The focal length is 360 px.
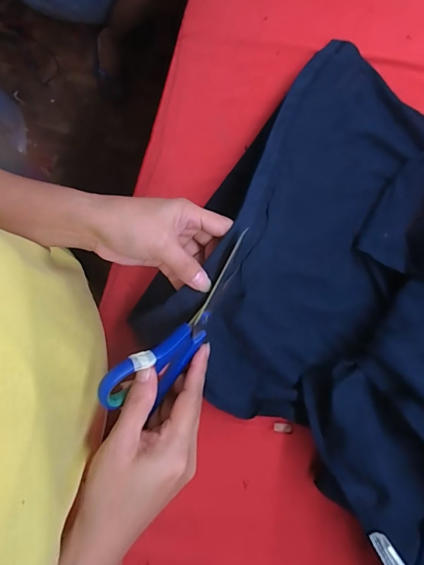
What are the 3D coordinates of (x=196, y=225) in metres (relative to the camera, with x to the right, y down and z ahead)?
(-0.015, -0.056, 0.302)

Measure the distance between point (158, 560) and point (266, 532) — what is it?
0.336 ft

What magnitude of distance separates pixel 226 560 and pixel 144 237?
317mm

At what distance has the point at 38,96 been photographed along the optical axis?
1.220 metres

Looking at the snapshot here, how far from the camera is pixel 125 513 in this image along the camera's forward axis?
0.285m

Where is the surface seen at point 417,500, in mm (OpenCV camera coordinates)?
(150, 147, 343)

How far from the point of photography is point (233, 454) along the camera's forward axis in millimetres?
432

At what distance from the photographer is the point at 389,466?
1.131ft

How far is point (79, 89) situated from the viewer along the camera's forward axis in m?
1.218

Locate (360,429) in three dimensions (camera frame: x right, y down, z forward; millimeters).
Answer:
(121, 108, 364)

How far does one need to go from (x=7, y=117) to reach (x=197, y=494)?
49.70 inches

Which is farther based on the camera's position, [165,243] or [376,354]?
[376,354]

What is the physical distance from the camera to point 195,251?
1.096ft

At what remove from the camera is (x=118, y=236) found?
0.892 feet

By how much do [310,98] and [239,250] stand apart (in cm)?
26.1

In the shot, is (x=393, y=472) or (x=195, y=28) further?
(x=195, y=28)

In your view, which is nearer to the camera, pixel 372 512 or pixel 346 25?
pixel 372 512

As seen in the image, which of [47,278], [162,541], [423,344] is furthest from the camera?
[162,541]

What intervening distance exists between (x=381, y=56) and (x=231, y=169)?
0.289 metres

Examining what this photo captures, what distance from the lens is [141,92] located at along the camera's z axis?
118.4cm

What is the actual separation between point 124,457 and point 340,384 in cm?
20.6

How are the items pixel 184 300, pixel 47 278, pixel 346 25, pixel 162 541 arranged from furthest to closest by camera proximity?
pixel 346 25 > pixel 162 541 > pixel 184 300 > pixel 47 278

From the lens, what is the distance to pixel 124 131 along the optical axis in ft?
4.060
